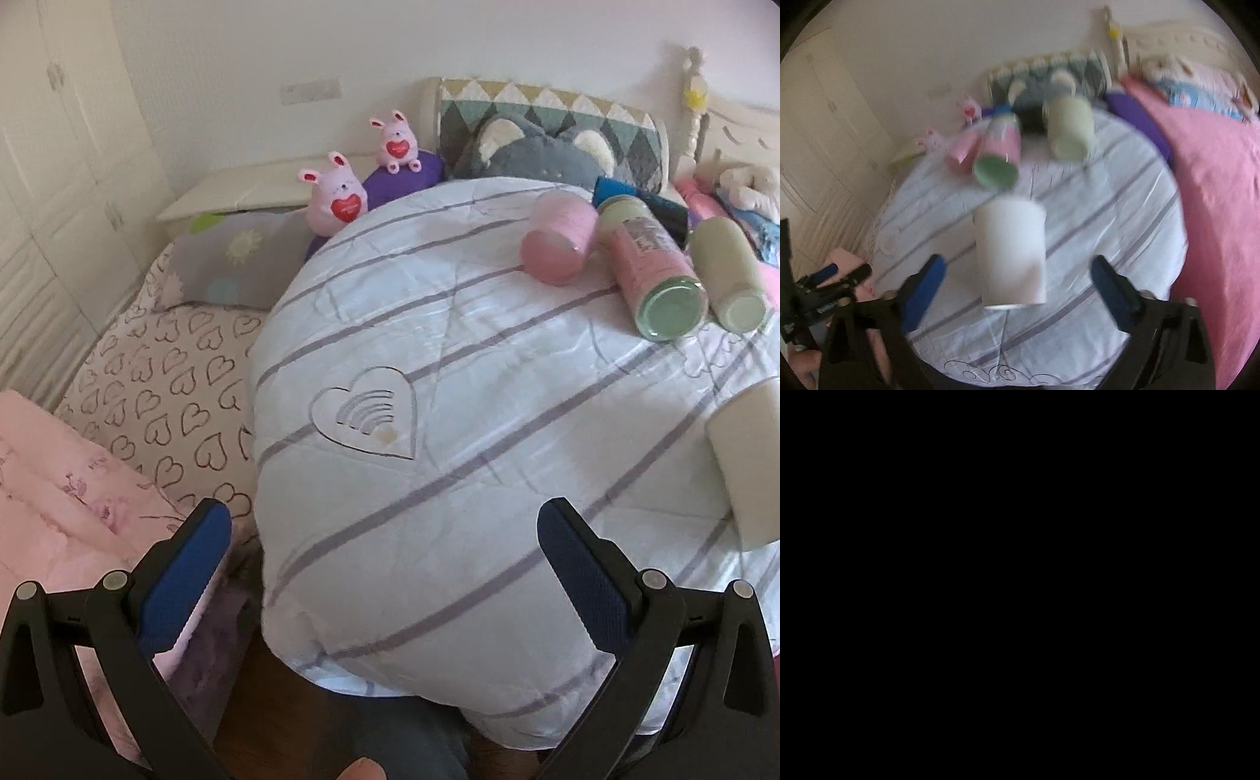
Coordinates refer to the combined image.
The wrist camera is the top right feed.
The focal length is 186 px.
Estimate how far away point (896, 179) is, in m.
1.231
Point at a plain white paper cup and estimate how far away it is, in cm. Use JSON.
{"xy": [1011, 252], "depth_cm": 14.4}
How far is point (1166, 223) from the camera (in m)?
0.163
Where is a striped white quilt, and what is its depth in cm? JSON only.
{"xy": [1094, 216], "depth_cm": 20.0}
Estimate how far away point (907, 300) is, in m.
0.066
